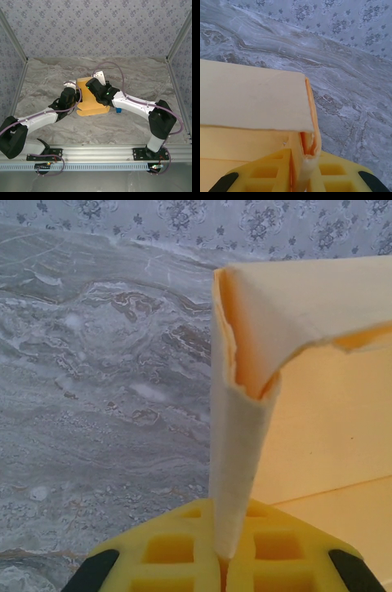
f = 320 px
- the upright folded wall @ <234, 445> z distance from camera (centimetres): 5.1
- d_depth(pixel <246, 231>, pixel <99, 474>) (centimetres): 22.5
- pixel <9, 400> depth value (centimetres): 26.1
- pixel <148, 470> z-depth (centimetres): 24.5
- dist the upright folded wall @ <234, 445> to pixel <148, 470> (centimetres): 20.4
